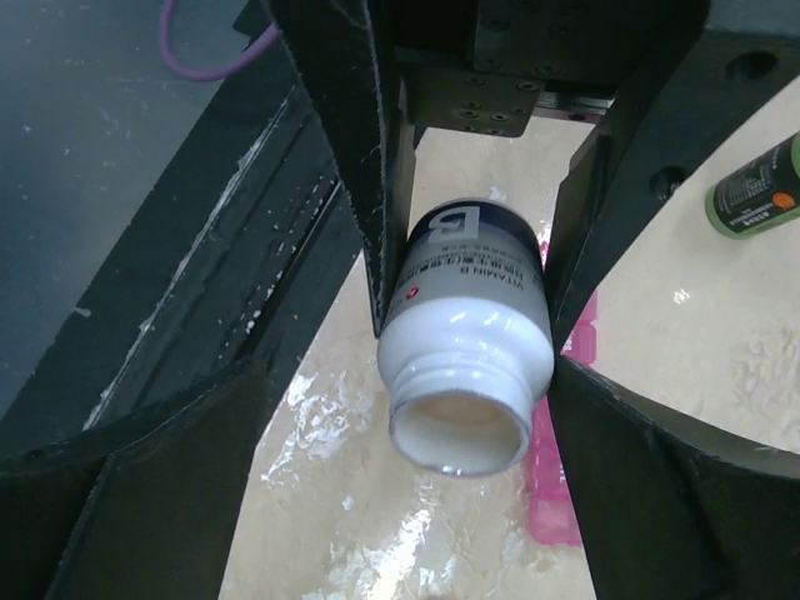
Prompt: In the camera frame (x right, y down, z forward), what are the coordinates of the bottle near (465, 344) if the origin is placed at the point where the gripper's fingertips meet? Use cm.
Response: [1.6, -0.9, -2.4]

